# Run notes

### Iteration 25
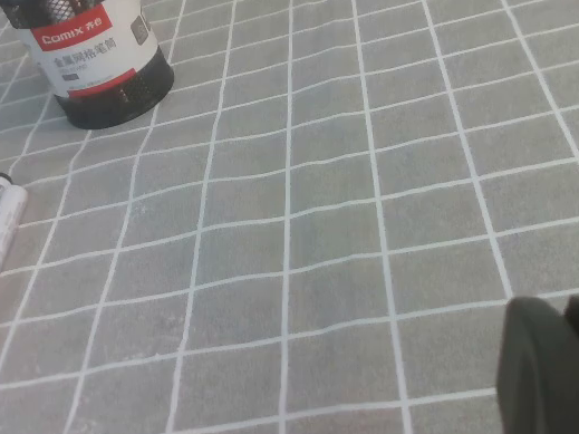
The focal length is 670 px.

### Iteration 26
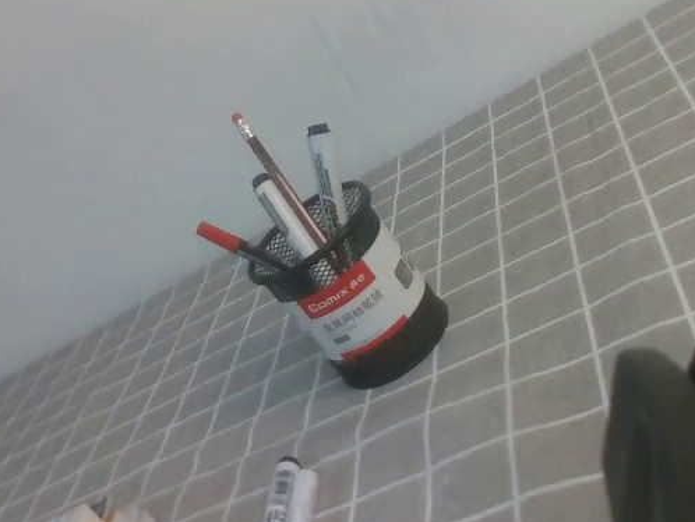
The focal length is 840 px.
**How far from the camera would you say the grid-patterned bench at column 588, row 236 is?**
20.5 inches

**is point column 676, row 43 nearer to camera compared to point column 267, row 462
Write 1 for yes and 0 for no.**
0

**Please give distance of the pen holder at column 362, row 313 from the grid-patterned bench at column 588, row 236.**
5.8 inches

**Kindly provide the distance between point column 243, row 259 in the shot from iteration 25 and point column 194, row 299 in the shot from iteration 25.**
1.3 inches

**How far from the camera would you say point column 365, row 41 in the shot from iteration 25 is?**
18.2 inches

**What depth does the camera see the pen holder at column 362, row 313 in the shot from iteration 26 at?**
19.9 inches

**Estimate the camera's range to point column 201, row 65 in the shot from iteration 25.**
20.0 inches

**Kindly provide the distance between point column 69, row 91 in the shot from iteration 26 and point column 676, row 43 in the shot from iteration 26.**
22.1 inches

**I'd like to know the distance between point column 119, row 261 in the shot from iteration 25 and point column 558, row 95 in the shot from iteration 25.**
10.0 inches

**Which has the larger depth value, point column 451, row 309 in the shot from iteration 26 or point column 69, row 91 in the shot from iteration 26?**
point column 69, row 91 in the shot from iteration 26

